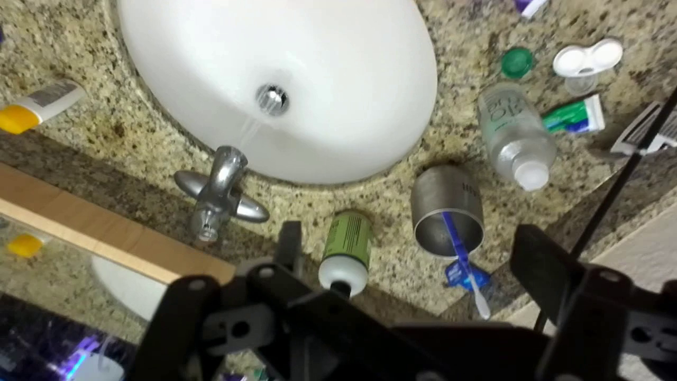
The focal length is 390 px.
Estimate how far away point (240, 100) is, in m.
0.566
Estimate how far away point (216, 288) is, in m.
0.107
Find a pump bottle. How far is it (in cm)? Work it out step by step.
Pixel: (347, 243)
Opposite edges: (325, 246), (369, 258)
Apparent size = √((369 - 325)² + (258 - 246)²) = 46 px
True size ≈ 6.4 cm
Distance from the camera = focal length · true size / apparent size = 390 · 6.4 / 46 = 54.3 cm
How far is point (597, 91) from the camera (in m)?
0.432
